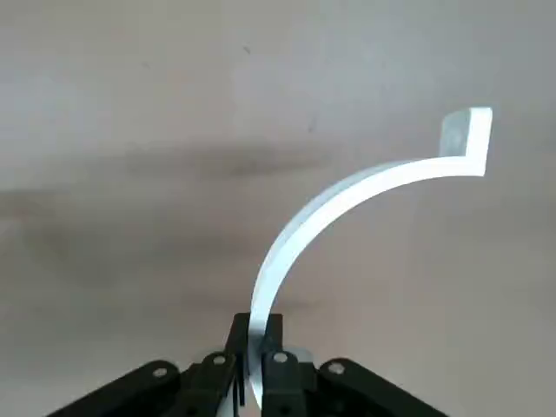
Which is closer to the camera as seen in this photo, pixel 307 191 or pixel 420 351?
pixel 307 191

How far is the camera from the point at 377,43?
1.102ft

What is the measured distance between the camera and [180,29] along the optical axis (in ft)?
1.096

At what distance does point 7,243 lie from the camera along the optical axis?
0.398m

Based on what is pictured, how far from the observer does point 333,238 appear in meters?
0.392

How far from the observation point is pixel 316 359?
43.7cm

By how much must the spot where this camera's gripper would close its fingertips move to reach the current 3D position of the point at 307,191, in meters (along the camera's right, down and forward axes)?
(0.041, -0.075, 0.221)

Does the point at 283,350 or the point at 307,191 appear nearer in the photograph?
the point at 283,350

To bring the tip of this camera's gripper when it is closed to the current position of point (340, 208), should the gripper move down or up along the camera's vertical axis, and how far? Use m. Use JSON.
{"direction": "up", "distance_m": 0.055}

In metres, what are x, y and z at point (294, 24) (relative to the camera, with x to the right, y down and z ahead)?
(0.015, -0.184, 0.332)

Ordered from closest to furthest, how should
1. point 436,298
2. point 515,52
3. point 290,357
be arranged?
point 290,357, point 515,52, point 436,298

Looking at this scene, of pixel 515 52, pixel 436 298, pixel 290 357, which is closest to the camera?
pixel 290 357

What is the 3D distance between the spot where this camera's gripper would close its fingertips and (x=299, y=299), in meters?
0.266

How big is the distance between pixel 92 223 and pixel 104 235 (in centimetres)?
1.9

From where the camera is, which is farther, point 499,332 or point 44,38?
point 499,332

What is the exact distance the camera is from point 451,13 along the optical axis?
32.8 cm

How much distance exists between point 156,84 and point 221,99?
0.227 feet

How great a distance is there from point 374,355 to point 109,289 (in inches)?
13.65

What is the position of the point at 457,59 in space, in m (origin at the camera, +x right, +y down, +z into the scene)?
(0.181, -0.153, 0.339)

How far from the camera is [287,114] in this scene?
0.355 metres

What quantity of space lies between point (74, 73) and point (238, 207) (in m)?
0.220

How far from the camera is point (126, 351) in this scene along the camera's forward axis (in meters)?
0.438

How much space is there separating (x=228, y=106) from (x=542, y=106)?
329 mm

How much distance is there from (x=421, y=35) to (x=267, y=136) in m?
0.185

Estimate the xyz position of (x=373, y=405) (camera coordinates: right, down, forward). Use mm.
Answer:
(24, 50, 86)

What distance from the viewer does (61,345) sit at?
1.432 ft

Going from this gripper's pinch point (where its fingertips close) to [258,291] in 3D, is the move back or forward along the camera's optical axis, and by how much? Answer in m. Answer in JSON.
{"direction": "back", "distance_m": 0.021}
